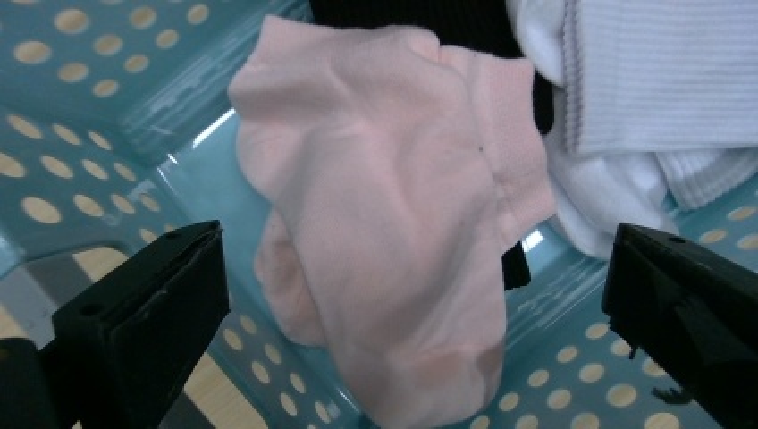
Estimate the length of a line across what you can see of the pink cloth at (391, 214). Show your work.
Actual size ≈ 11.3 cm
Edge pixels: (264, 234), (549, 191)
Size in pixels = √((549 − 264)² + (234 − 191)²) = 288 px
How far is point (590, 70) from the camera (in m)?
0.140
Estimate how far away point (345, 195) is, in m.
0.132
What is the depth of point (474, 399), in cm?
13.0
